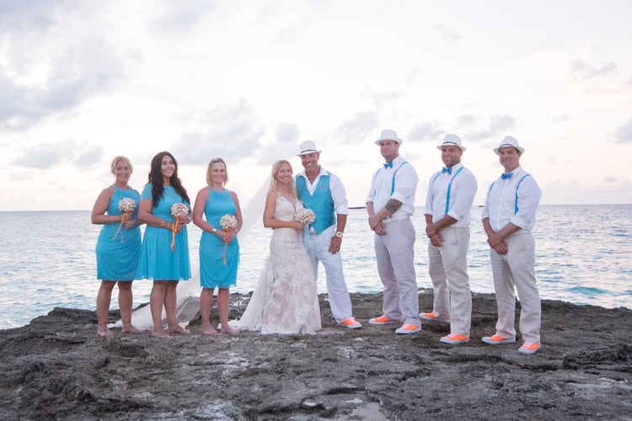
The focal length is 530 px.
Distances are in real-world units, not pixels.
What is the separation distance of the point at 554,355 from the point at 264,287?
3.46 meters

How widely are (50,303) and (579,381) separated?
11.8 meters

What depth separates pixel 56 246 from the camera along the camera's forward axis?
32.0 metres

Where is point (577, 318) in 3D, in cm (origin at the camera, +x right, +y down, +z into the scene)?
(364, 151, 732)

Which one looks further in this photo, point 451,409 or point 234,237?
point 234,237

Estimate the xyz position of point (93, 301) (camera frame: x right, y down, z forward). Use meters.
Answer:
(-5.51, 2.25, 13.05)

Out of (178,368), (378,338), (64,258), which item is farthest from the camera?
(64,258)

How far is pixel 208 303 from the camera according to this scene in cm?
643

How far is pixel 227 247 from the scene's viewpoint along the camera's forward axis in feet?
20.8

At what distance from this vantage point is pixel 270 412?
3.68 metres

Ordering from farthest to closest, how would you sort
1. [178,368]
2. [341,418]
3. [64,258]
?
1. [64,258]
2. [178,368]
3. [341,418]

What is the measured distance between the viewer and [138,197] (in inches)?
254

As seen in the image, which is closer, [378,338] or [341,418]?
[341,418]

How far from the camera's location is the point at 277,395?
156 inches

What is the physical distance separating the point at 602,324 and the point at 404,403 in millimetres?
4393

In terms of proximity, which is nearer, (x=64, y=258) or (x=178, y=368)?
(x=178, y=368)

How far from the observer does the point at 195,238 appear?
136 feet

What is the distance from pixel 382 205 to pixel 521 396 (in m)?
3.07

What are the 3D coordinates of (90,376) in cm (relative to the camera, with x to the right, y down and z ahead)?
(-190, 140, 444)

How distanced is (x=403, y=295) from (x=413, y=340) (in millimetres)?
742

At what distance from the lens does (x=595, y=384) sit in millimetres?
4180

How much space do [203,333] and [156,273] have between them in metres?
0.98

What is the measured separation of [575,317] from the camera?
746 cm
